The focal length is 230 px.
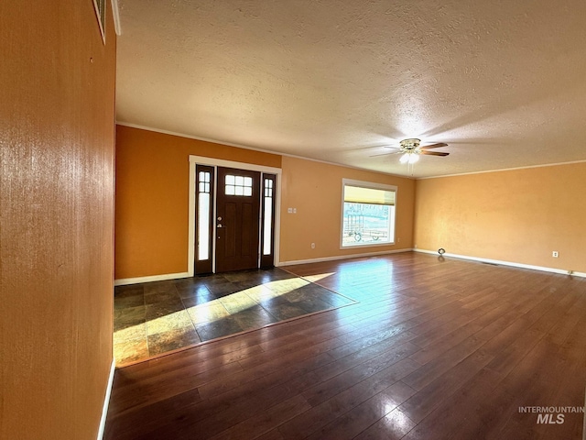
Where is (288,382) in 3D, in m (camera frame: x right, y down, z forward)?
(-0.03, 1.18, 1.68)

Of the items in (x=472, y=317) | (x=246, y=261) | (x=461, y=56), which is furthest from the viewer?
(x=246, y=261)

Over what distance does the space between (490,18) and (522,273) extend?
5.62 metres

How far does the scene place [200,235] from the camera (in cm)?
422

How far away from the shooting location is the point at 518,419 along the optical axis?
1.44 metres

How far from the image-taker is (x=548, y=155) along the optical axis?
438 cm

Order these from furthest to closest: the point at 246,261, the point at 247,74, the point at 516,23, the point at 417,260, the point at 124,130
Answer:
the point at 417,260 > the point at 246,261 > the point at 124,130 > the point at 247,74 > the point at 516,23

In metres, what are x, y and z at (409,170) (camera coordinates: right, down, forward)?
(3.19, -1.34, 6.35)

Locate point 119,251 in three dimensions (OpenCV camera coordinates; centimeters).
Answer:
(-263, 48, 351)

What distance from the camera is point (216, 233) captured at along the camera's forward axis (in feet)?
14.3

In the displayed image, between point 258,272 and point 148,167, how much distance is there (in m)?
2.61

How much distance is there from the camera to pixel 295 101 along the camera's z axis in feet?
8.60

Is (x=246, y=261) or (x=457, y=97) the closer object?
(x=457, y=97)

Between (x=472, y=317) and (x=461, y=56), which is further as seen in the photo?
(x=472, y=317)

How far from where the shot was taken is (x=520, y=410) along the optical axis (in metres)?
1.51

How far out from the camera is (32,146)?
0.50m

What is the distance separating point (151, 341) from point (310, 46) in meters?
2.85

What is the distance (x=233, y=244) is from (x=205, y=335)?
7.87 feet

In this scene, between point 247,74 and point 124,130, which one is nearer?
point 247,74

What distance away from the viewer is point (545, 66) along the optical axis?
6.05 feet

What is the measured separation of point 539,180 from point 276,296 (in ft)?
21.0

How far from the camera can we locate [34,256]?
52cm

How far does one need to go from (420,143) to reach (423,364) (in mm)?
3279
